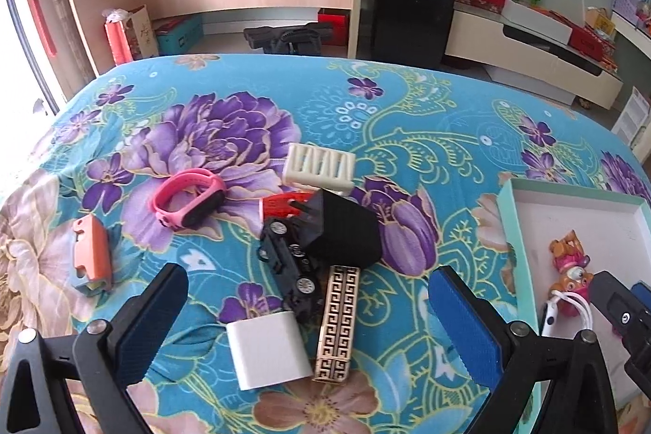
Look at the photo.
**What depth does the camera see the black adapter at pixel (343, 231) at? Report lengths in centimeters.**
About 17.6 cm from the camera.

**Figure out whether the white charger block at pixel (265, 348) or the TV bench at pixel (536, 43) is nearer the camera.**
The white charger block, I think.

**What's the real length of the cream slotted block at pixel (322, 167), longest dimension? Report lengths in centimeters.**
Somewhere around 4.9 cm.

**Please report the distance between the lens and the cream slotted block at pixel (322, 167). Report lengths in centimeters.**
Roughly 20.6 cm.

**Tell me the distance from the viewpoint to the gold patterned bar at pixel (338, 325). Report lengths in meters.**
0.161 m, roughly.

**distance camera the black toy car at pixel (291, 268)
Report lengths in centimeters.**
Looks like 17.3 cm.

